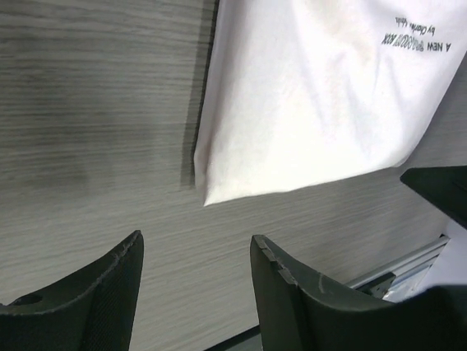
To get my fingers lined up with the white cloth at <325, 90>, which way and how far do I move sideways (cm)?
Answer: 7.2 right
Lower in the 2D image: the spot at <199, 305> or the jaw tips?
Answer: the spot at <199, 305>
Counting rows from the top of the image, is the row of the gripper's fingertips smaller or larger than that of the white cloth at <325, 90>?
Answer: larger
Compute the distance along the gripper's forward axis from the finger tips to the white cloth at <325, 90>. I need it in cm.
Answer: 8.4
